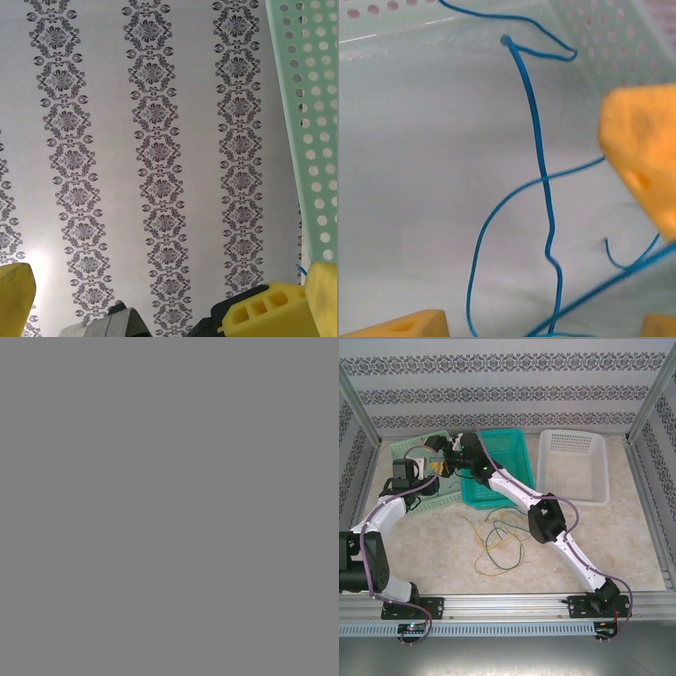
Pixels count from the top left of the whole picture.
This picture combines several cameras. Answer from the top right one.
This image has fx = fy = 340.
**Would you say the pale green perforated plastic basket at (375, 114) is left or right of the gripper?
A. right
B. left**
B

**In the gripper frame, how far must I translate up or down so I'm aligned with the pale green perforated plastic basket at (375, 114)?
A. up: 2.2 centimeters
B. down: 2.2 centimeters**
A

**What's the approach-axis offset to the pale green perforated plastic basket at (375, 114) from the fingertips?
A. 18.5 centimeters
B. 86.7 centimeters
C. 40.1 centimeters**
A

